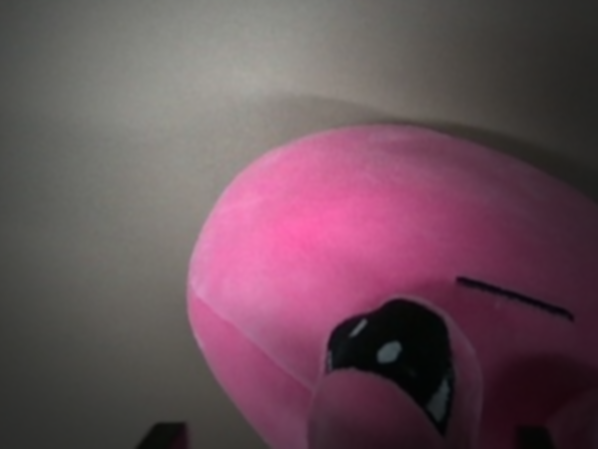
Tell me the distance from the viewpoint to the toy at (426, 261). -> 19.3 cm
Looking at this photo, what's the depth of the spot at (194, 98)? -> 31.7 cm
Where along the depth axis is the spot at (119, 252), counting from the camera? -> 35.0 cm
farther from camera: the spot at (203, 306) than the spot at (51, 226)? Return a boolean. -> false
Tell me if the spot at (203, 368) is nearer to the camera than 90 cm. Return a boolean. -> true
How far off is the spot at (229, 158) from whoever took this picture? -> 32.4 cm
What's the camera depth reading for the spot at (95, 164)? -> 33.5 cm
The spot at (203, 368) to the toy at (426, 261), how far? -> 20.3 cm
